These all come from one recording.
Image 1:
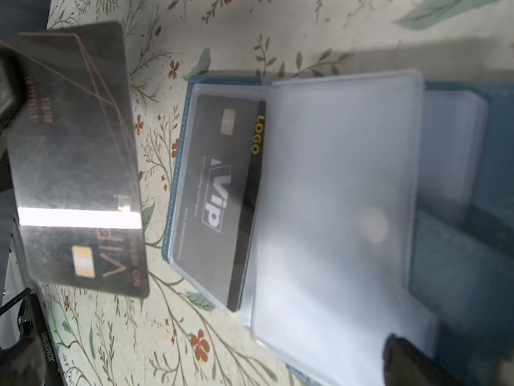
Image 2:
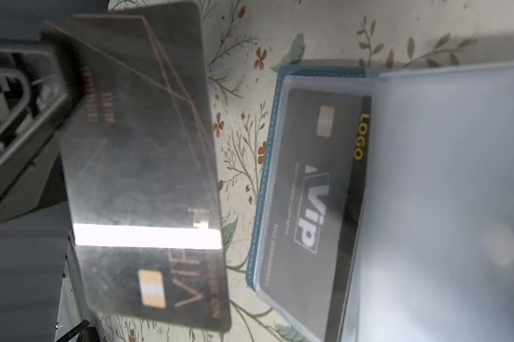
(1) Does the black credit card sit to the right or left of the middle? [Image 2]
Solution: Left
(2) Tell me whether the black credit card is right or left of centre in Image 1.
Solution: Left
